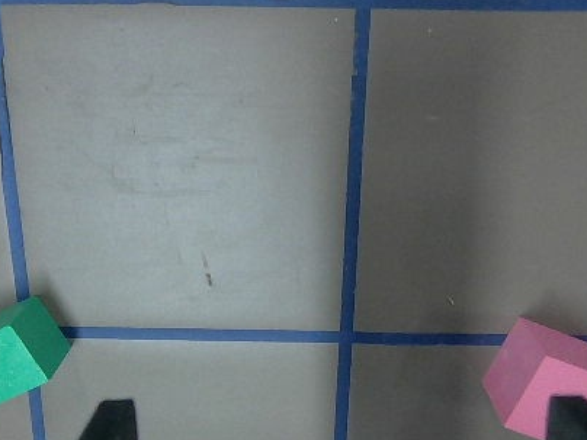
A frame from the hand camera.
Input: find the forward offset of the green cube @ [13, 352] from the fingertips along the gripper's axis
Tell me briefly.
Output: Estimated 0.278 m.
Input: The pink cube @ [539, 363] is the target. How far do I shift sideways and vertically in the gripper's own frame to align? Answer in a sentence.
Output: The in-plane displacement from the gripper axis to the pink cube @ [539, 363] amounts to 0.146 m to the right and 0.099 m down.
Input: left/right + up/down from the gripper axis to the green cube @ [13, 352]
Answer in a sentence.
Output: You'd move 0.204 m to the left and 0.093 m down.
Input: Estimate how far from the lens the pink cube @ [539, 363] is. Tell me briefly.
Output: 0.449 m or so.
